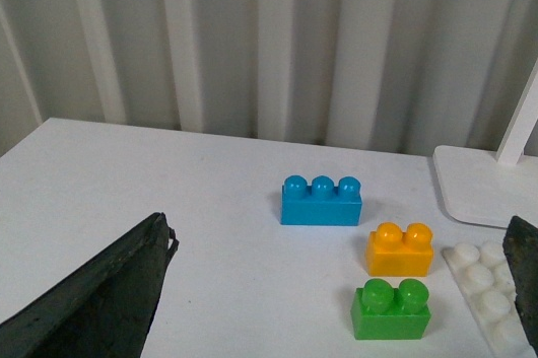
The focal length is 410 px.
[request] Need the left-right offset of the yellow block seen at (402, 249) wrt the fingertips. Roughly is fine.
[reply] 0.10m to the right, more or less.
[request] Along the approach vector, what's the offset from the TCP to the yellow block seen at (402, 249)? Roughly is fine.
[reply] Still 0.24m.
[request] How much up-down offset separates the yellow block seen at (402, 249) from the TCP's approach line in the tool frame? Roughly is fine.
[reply] About 0.23m down.
